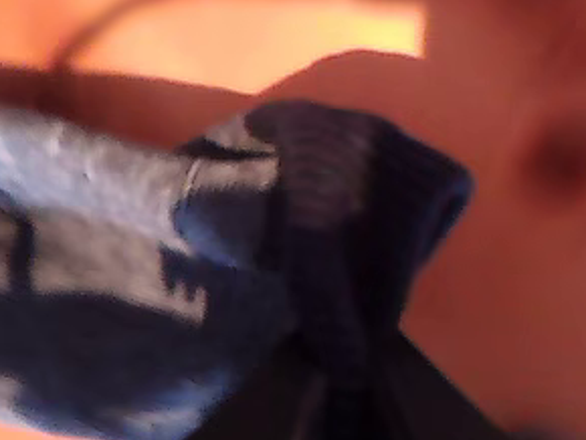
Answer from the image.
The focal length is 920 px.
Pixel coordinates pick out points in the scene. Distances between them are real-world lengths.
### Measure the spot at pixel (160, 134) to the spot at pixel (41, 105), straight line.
~27 mm

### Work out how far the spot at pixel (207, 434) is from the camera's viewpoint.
~96 mm

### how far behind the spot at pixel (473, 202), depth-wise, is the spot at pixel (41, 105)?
~26 mm

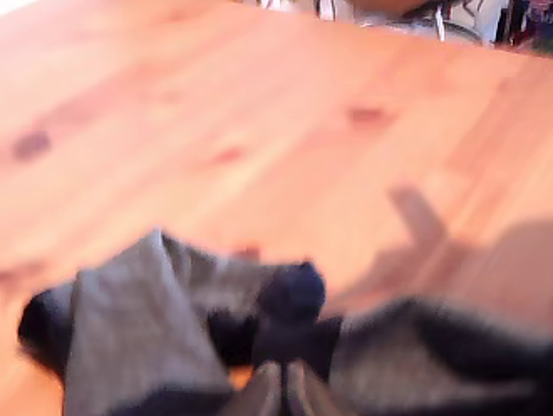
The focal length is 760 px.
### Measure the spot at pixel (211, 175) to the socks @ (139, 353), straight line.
~185 mm

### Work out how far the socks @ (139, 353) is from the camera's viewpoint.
~314 mm

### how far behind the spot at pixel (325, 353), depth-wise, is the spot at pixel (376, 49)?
~333 mm

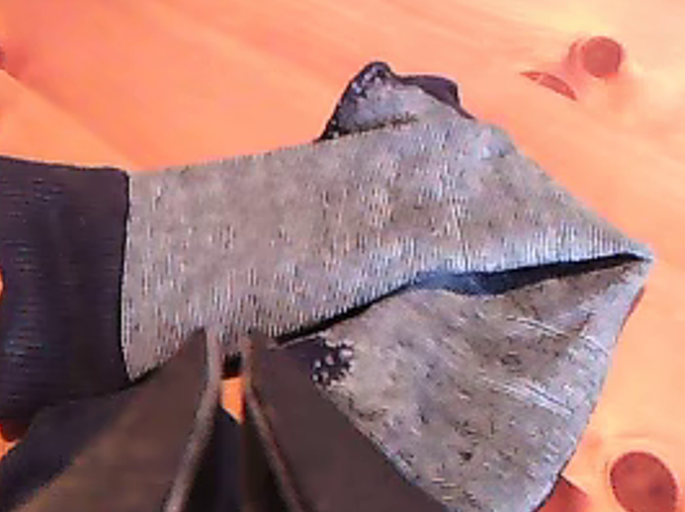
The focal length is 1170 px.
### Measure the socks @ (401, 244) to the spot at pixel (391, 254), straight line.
~4 mm

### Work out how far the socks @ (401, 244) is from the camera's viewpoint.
~282 mm

